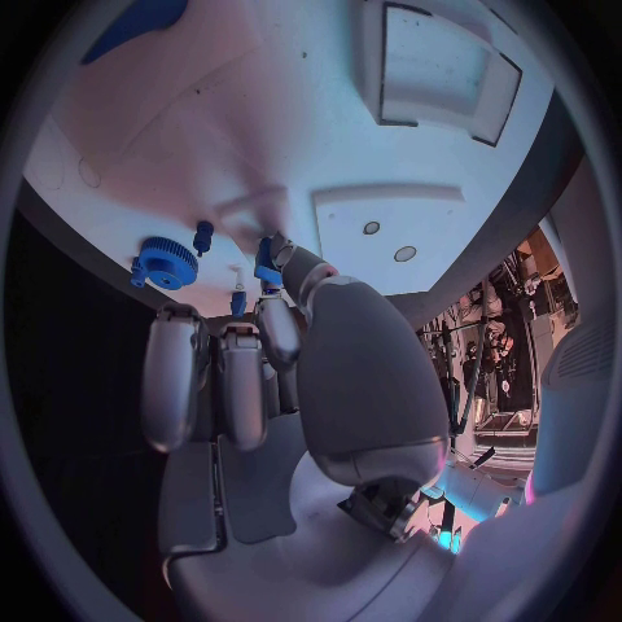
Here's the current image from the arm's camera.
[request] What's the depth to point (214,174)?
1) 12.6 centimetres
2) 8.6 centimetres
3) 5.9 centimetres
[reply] 2)
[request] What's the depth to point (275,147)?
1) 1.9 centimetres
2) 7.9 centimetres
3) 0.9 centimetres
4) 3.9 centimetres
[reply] 2)
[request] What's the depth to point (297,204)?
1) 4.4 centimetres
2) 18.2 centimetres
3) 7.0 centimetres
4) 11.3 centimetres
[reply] 4)
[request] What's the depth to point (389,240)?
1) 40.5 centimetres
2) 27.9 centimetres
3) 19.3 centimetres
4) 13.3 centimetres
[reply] 4)
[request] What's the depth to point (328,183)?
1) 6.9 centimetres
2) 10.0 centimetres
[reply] 2)
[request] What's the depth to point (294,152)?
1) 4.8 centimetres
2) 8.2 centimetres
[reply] 2)
